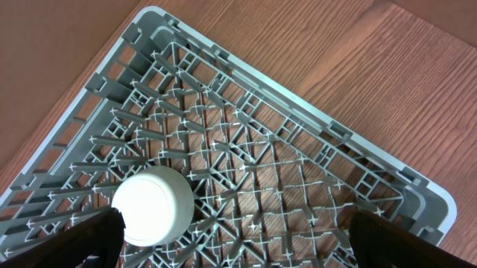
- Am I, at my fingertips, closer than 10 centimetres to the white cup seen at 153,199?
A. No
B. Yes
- A
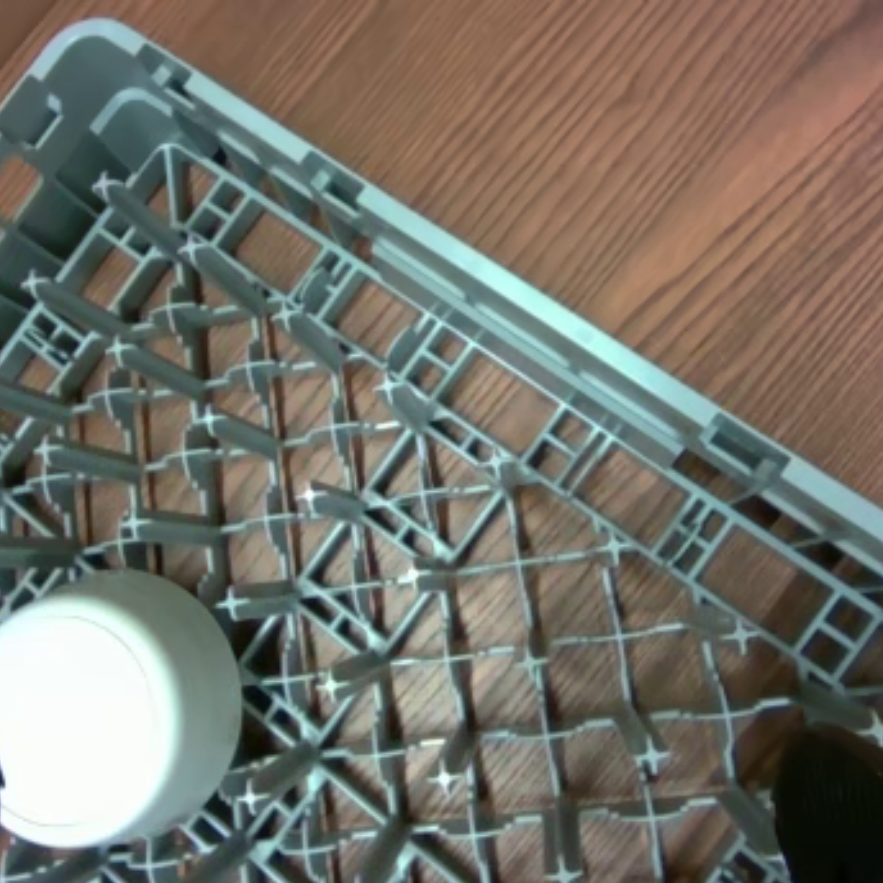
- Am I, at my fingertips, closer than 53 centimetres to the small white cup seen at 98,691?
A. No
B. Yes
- B
